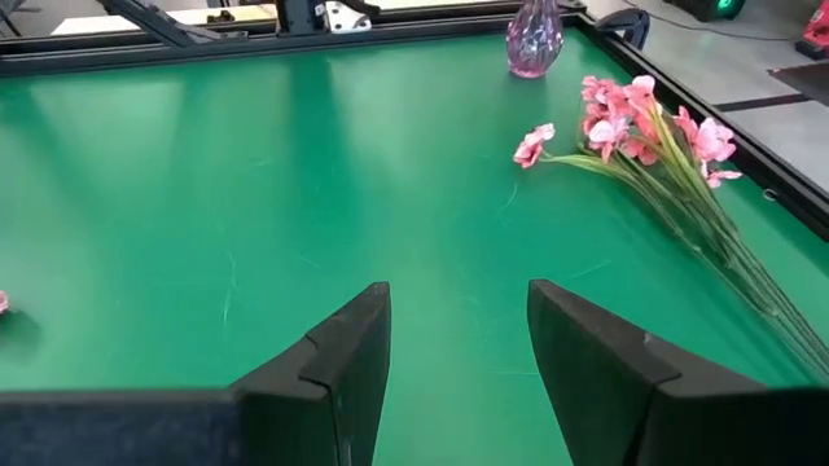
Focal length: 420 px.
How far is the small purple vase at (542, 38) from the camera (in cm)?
45.1
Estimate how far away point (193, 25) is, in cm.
55.3
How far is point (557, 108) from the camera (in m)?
0.431
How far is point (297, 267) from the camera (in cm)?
29.3
